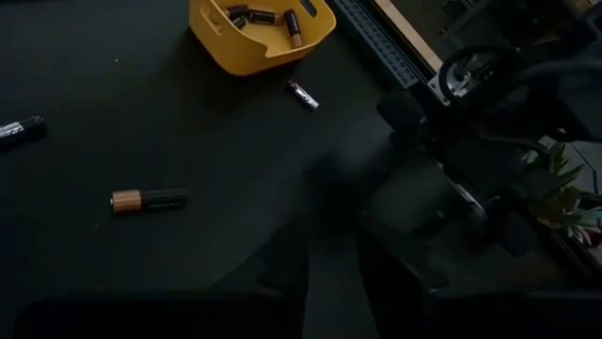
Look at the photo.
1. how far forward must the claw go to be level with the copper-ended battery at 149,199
Still 97 mm.
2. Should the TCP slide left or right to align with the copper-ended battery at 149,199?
I'm going with left.
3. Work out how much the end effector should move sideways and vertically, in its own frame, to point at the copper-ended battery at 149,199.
The gripper should go 119 mm to the left and 35 mm down.
